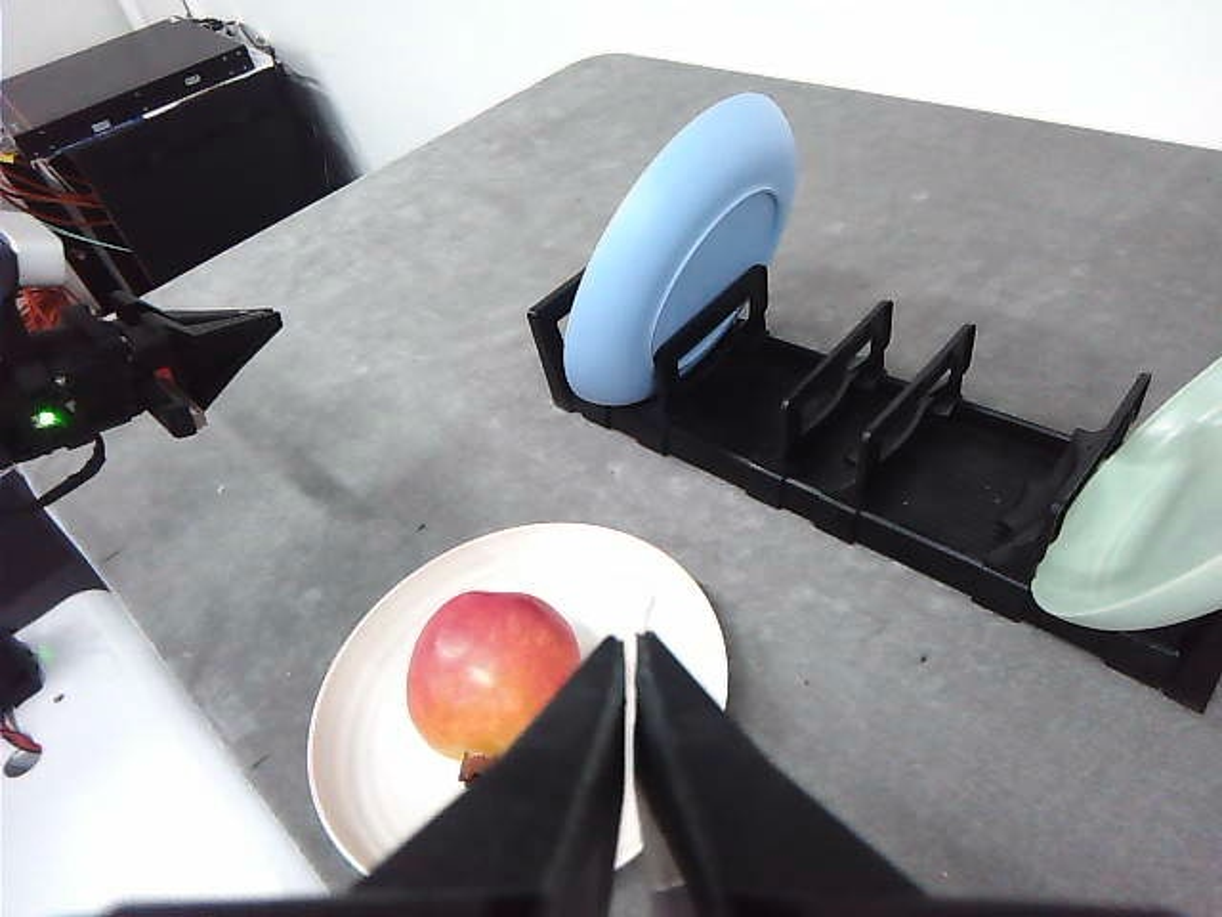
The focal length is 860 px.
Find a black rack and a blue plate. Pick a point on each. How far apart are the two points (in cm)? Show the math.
Black rack: pixel (957, 488), depth ≈ 46.8 cm
Blue plate: pixel (701, 218), depth ≈ 43.5 cm
Difference across the image ≈ 19.7 cm
Depth difference = 46.8 - 43.5 = 3.3 cm
Distance = √(difference across the image² + depth difference²) = √(19.7² + 3.3²) = 20.0 cm
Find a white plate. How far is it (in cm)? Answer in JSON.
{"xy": [379, 782], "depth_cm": 40.2}
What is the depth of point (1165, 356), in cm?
52.2
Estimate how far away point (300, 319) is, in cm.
73.6
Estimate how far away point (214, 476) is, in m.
0.605
